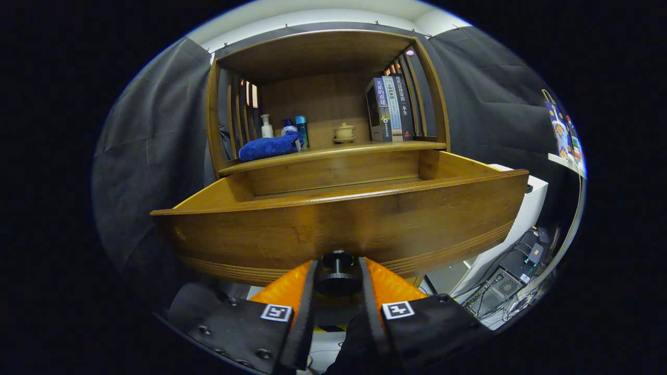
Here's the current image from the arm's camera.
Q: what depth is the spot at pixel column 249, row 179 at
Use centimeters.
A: Approx. 45.7 centimeters
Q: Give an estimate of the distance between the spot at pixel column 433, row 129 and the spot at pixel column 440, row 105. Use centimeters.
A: Approx. 64.3 centimeters
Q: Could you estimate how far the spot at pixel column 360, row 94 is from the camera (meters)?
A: Approx. 0.593 meters
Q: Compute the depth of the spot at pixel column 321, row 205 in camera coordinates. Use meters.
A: Approx. 0.130 meters
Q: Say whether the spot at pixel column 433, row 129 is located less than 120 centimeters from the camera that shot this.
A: Yes
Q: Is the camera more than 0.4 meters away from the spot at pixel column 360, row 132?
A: Yes
